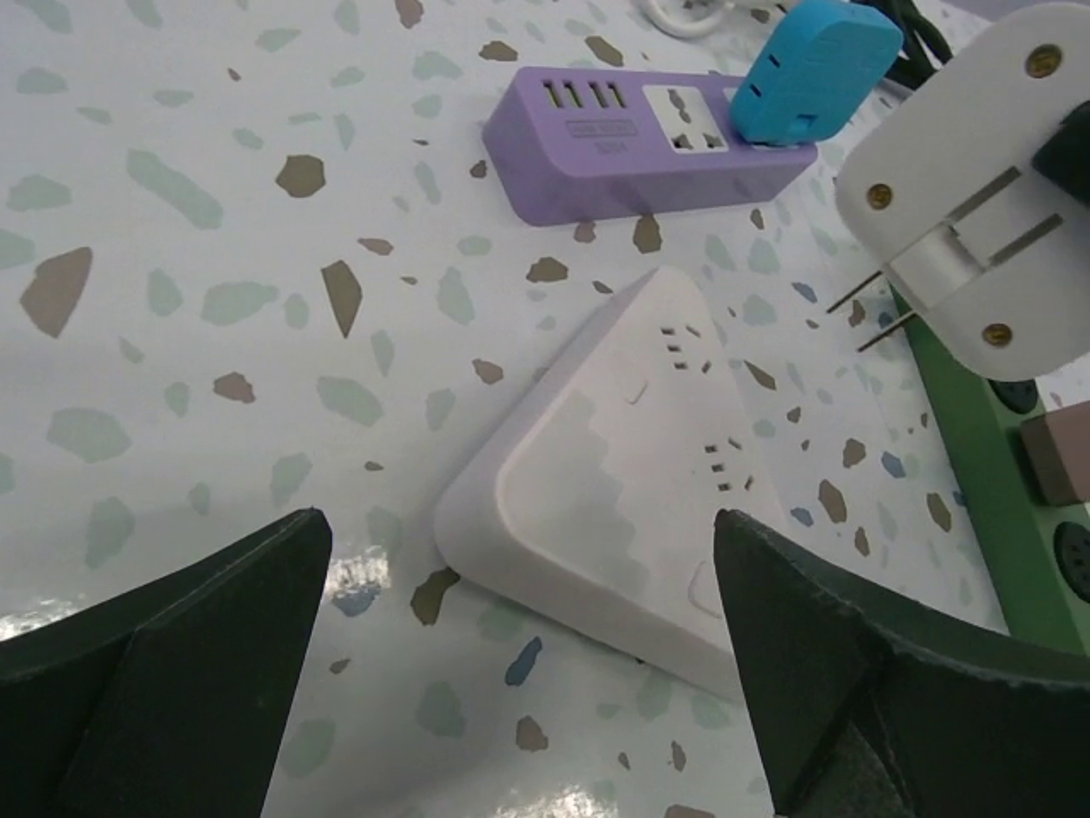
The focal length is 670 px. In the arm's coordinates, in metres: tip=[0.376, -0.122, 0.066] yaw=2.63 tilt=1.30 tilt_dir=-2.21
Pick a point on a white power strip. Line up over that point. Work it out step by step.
White power strip: pixel (622, 486)
Spot straight below the gripper: (505, 532)
Gap right in the picture ~ 0.037 m
Gap up in the picture ~ 0.018 m
Picture right, in the arm's axes = (cos(yaw), sin(yaw)) = (cos(2.63), sin(2.63)) = (-0.872, 0.490)
Picture up, in the arm's axes = (-sin(yaw), cos(yaw)) = (-0.490, -0.872)
Move = gap right * picture right + gap up * picture up = 0.037 * (-0.872, 0.490) + 0.018 * (-0.490, -0.872) = (-0.041, 0.002) m
Goal = tip + move = (0.376, -0.122) + (-0.041, 0.002) = (0.335, -0.120) m
Distance to move = sqrt((-0.041)**2 + 0.002**2) = 0.041 m
Already lined up (within 0.02 m)? 0.041 >= 0.02, so no
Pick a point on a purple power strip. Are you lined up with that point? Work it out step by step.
Purple power strip: pixel (639, 128)
Spot straight below the gripper: (505, 532)
Gap right in the picture ~ 0.055 m
Gap up in the picture ~ 0.168 m
Picture right, in the arm's axes = (cos(yaw), sin(yaw)) = (cos(2.63), sin(2.63)) = (-0.872, 0.490)
Picture up, in the arm's axes = (-sin(yaw), cos(yaw)) = (-0.490, -0.872)
Move = gap right * picture right + gap up * picture up = 0.055 * (-0.872, 0.490) + 0.168 * (-0.490, -0.872) = (-0.130, -0.120) m
Goal = tip + move = (0.376, -0.122) + (-0.130, -0.120) = (0.246, -0.242) m
Distance to move = sqrt((-0.130)**2 + (-0.120)**2) = 0.177 m
Lined up (within 0.02 m)? 0.177 >= 0.02, so no
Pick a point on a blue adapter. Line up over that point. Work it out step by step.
Blue adapter: pixel (814, 69)
Spot straight below the gripper: (505, 532)
Gap right in the picture ~ 0.113 m
Gap up in the picture ~ 0.191 m
Picture right, in the arm's axes = (cos(yaw), sin(yaw)) = (cos(2.63), sin(2.63)) = (-0.872, 0.490)
Picture up, in the arm's axes = (-sin(yaw), cos(yaw)) = (-0.490, -0.872)
Move = gap right * picture right + gap up * picture up = 0.113 * (-0.872, 0.490) + 0.191 * (-0.490, -0.872) = (-0.192, -0.111) m
Goal = tip + move = (0.376, -0.122) + (-0.192, -0.111) = (0.184, -0.233) m
Distance to move = sqrt((-0.192)**2 + (-0.111)**2) = 0.222 m
Already lined up (within 0.02 m)? 0.222 >= 0.02, so no
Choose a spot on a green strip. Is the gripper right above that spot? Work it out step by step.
Green strip: pixel (988, 495)
Spot straight below the gripper: (505, 532)
Gap right in the picture ~ 0.258 m
Gap up in the picture ~ 0.055 m
Picture right, in the arm's axes = (cos(yaw), sin(yaw)) = (cos(2.63), sin(2.63)) = (-0.872, 0.490)
Picture up, in the arm's axes = (-sin(yaw), cos(yaw)) = (-0.490, -0.872)
Move = gap right * picture right + gap up * picture up = 0.258 * (-0.872, 0.490) + 0.055 * (-0.490, -0.872) = (-0.252, 0.078) m
Goal = tip + move = (0.376, -0.122) + (-0.252, 0.078) = (0.124, -0.044) m
Distance to move = sqrt((-0.252)**2 + 0.078**2) = 0.264 m
Lined up (within 0.02 m)? 0.264 >= 0.02, so no
